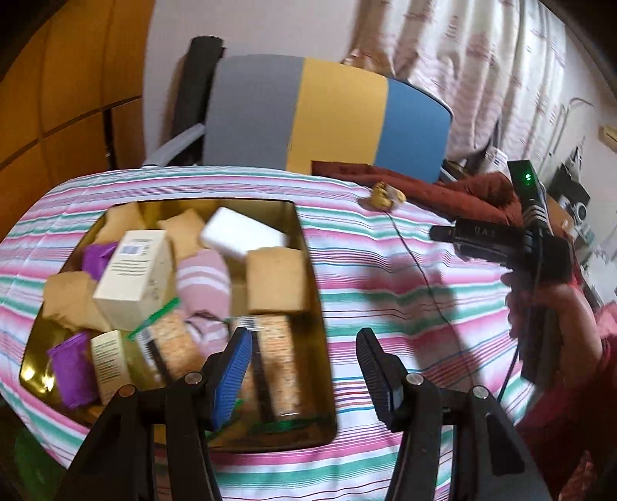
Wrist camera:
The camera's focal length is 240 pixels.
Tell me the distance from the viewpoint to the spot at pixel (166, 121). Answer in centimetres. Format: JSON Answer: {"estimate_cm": 97.1}
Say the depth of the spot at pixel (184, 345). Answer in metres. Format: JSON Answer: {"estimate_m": 0.157}
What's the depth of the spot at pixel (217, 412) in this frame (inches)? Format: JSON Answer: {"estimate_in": 2.5}
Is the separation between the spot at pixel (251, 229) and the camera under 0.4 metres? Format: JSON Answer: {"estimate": true}
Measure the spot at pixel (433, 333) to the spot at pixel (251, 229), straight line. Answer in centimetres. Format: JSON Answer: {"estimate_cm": 24.4}
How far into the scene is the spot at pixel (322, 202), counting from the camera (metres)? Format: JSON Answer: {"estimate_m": 0.406}
